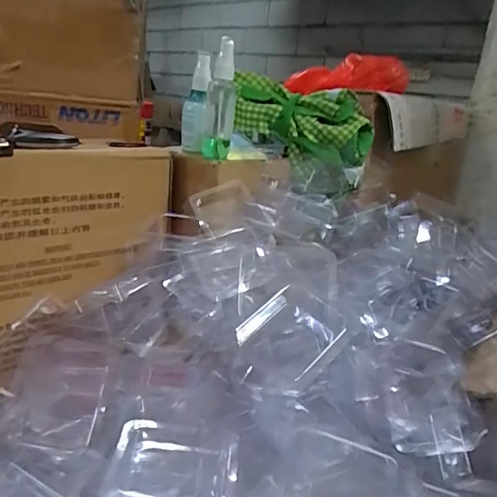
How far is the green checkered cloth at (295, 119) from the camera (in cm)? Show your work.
Opposite edges: (235, 108), (374, 133)
Real size ≈ 19.8 cm
Size in the image = sqrt((374 - 235)^2 + (133 - 108)^2) = 141 px
Focal length ≈ 480 px
Distance = focal length * real size / size in the image = 480 * 19.8 / 141 = 67.4 cm
